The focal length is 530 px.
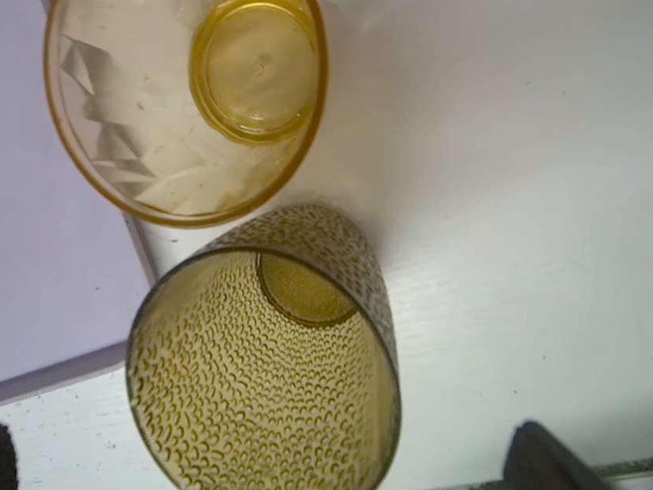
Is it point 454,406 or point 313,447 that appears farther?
point 454,406

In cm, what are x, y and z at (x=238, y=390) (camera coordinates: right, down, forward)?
(-3.3, 4.7, 19.5)

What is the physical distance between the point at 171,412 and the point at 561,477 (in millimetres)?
114

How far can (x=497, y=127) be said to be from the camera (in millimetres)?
213

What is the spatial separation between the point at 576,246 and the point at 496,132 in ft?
0.170

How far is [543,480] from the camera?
9.6 cm

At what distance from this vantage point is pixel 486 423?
249mm

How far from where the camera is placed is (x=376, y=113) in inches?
8.57

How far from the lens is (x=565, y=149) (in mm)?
212

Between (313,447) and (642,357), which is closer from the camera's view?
(313,447)

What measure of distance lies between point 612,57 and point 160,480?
0.896 ft

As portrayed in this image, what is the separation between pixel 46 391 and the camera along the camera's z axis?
276 mm

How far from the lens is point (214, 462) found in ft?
0.554

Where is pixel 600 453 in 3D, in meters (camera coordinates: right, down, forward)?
(0.109, 0.075, 0.246)

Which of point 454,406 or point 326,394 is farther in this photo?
point 454,406

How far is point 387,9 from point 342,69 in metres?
0.028

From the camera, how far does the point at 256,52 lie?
0.706ft
